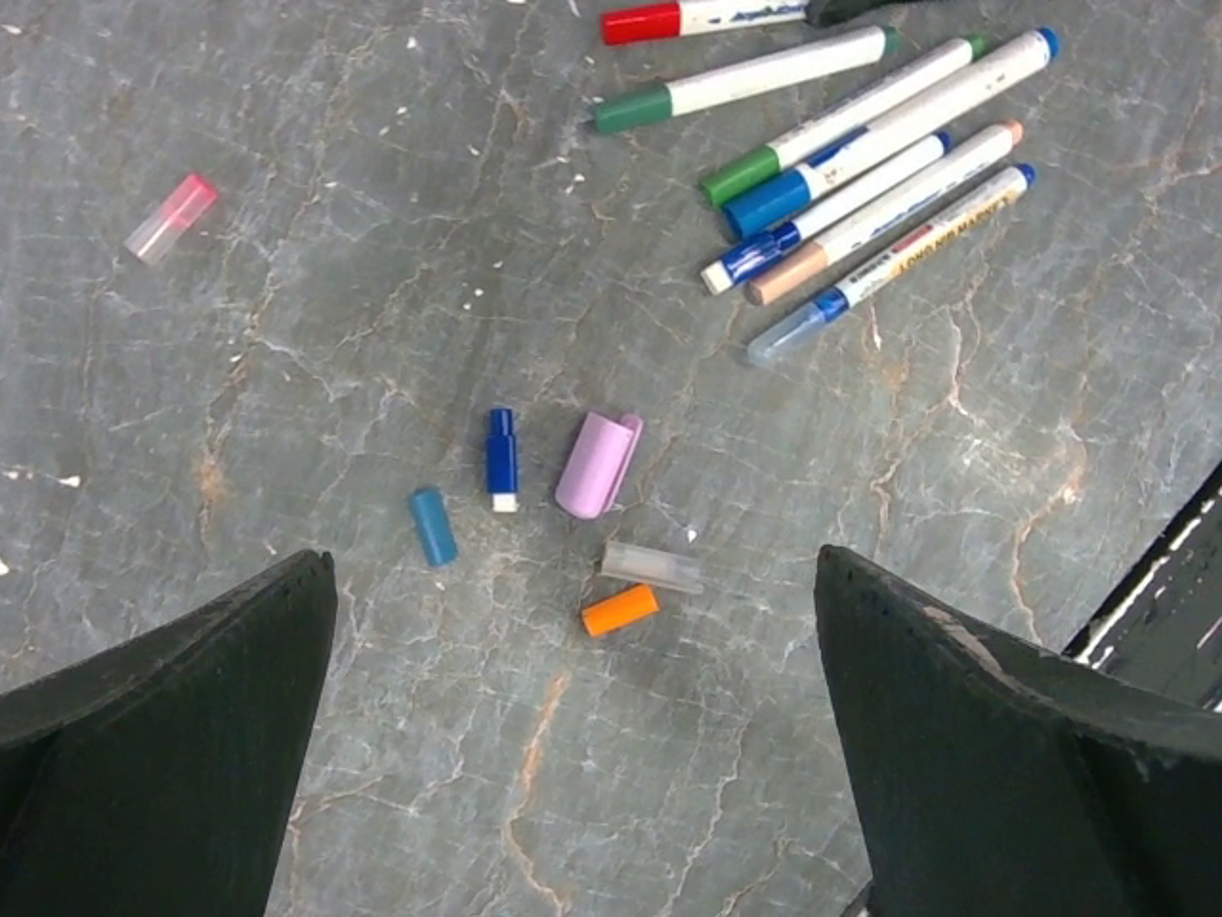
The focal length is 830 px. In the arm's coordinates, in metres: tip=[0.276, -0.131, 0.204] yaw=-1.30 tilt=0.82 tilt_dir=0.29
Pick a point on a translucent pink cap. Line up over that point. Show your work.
Translucent pink cap: at (195, 195)
Where the gripper would land: (582, 480)
Error right in the image: about -0.150 m
Error up in the image: about 0.111 m
Image right, in the arm's axes = (cos(yaw), sin(yaw)) = (cos(-1.30), sin(-1.30)) = (0.267, -0.964)
Image up, in the arm's axes = (-sin(yaw), cos(yaw)) = (0.964, 0.267)
Move = error right * image right + error up * image up = -0.150 * (0.267, -0.964) + 0.111 * (0.964, 0.267) = (0.067, 0.174) m
New position = tip + move = (0.276, -0.131) + (0.067, 0.174) = (0.343, 0.043) m
Length of the move = sqrt(0.067^2 + 0.174^2) = 0.186 m
Already lined up (within 0.02 m)? 0.186 >= 0.02, so no
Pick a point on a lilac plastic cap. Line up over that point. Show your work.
Lilac plastic cap: at (606, 447)
Where the gripper would land: (582, 480)
Error right in the image: about 0.010 m
Error up in the image: about 0.012 m
Image right, in the arm's axes = (cos(yaw), sin(yaw)) = (cos(-1.30), sin(-1.30)) = (0.267, -0.964)
Image up, in the arm's axes = (-sin(yaw), cos(yaw)) = (0.964, 0.267)
Move = error right * image right + error up * image up = 0.010 * (0.267, -0.964) + 0.012 * (0.964, 0.267) = (0.014, -0.006) m
New position = tip + move = (0.276, -0.131) + (0.014, -0.006) = (0.290, -0.137) m
Length of the move = sqrt(0.014^2 + (-0.006)^2) = 0.015 m
Already lined up (within 0.02 m)? 0.015 < 0.02, so yes
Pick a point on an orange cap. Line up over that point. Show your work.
Orange cap: at (621, 610)
Where the gripper would land: (582, 480)
Error right in the image: about 0.016 m
Error up in the image: about -0.055 m
Image right, in the arm's axes = (cos(yaw), sin(yaw)) = (cos(-1.30), sin(-1.30)) = (0.267, -0.964)
Image up, in the arm's axes = (-sin(yaw), cos(yaw)) = (0.964, 0.267)
Move = error right * image right + error up * image up = 0.016 * (0.267, -0.964) + (-0.055) * (0.964, 0.267) = (-0.049, -0.030) m
New position = tip + move = (0.276, -0.131) + (-0.049, -0.030) = (0.227, -0.161) m
Length of the move = sqrt((-0.049)^2 + (-0.030)^2) = 0.057 m
Already lined up (within 0.02 m)? 0.057 >= 0.02, so no
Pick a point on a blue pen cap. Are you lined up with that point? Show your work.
Blue pen cap: at (424, 501)
Where the gripper would land: (582, 480)
Error right in the image: about -0.064 m
Error up in the image: about -0.009 m
Image right, in the arm's axes = (cos(yaw), sin(yaw)) = (cos(-1.30), sin(-1.30)) = (0.267, -0.964)
Image up, in the arm's axes = (-sin(yaw), cos(yaw)) = (0.964, 0.267)
Move = error right * image right + error up * image up = -0.064 * (0.267, -0.964) + (-0.009) * (0.964, 0.267) = (-0.026, 0.059) m
New position = tip + move = (0.276, -0.131) + (-0.026, 0.059) = (0.250, -0.072) m
Length of the move = sqrt((-0.026)^2 + 0.059^2) = 0.064 m
Lined up (within 0.02 m)? 0.064 >= 0.02, so no
